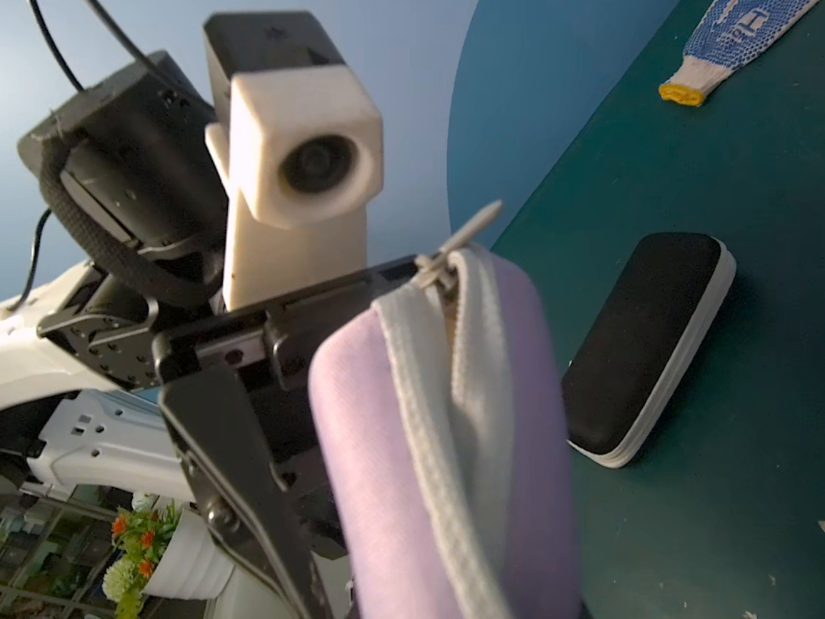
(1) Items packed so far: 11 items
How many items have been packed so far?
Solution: 11 items.
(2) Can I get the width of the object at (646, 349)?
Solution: About 7.7 centimeters
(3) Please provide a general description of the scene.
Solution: A light purple zippered pouch is seen up close beside a black and white robotic arm fitted with a small camera. A black case with a pale zipper band and a blue and white glove-like item lie on a dark green surface. A blue wall and a white pot of orange and pale flowers appear in the background.
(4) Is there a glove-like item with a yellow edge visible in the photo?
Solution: Yes, there is.
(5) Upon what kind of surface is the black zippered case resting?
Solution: It is resting on a dark green, flat surface.
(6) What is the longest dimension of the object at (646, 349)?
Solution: About 17.6 centimeters
